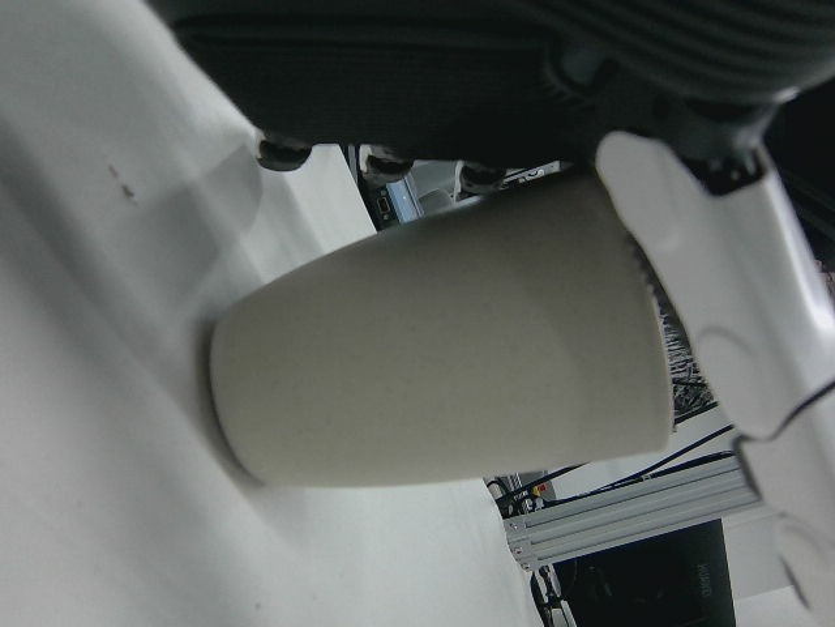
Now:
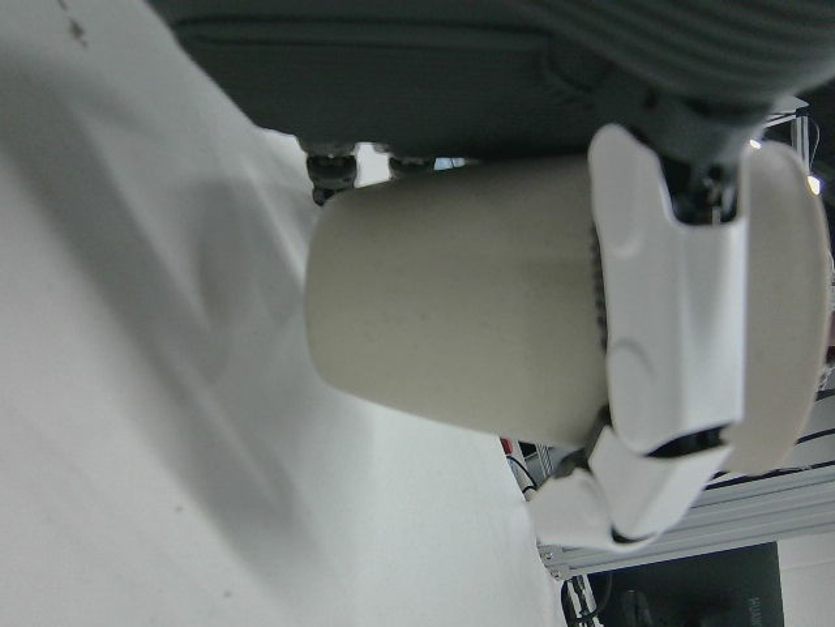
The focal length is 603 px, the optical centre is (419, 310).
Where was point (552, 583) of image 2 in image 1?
[523, 574]
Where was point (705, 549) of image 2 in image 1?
[659, 531]
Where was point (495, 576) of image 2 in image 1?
[477, 581]
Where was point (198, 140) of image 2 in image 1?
[222, 248]
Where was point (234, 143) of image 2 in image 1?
[245, 238]
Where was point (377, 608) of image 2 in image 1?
out of view
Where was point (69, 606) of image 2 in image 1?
out of view
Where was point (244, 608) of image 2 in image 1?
out of view
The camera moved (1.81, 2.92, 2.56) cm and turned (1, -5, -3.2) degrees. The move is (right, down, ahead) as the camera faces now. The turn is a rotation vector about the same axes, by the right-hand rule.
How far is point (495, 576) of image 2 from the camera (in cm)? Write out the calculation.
In image 1: (477, 581)
Lens distortion: small
Corrected for the turn = (477, 581) rotated by (-1, 5, 3.2) degrees = (515, 601)
Parallax in y = 601 - 576 = 25 px
Pixels from centre = 601 - 310 = 291 px
Depth = (focal length * move down - pixels from centre * move ahead) / parallax = (603 * 2.92 - 291 * 2.56) / 25 = (1760.76 - 744.96) / 25 = 1015.8 / 25 = 40.6 cm
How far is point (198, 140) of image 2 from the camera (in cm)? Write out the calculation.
In image 1: (222, 248)
Lens distortion: small
Corrected for the turn = (222, 248) rotated by (-1, 5, 3.2) degrees = (282, 251)
Parallax in y = 251 - 140 = 111 px
Pixels from centre = 251 - 310 = -59 px
Depth = (focal length * move down - pixels from centre * move ahead) / parallax = (603 * 2.92 - (-59) * 2.56) / 111 = (1760.76 - (-151.04)) / 111 = 1911.8 / 111 = 17.2 cm
